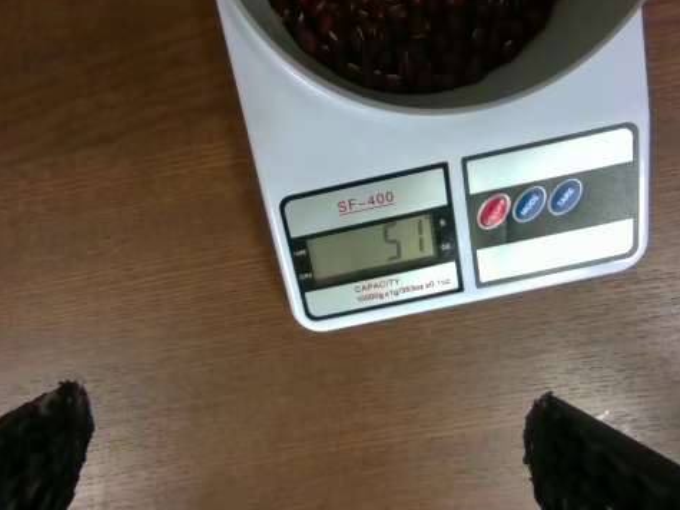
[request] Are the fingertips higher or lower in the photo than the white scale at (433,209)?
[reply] Lower.
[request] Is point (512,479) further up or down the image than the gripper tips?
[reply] Down.
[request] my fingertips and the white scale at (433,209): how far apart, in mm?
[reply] 117mm.
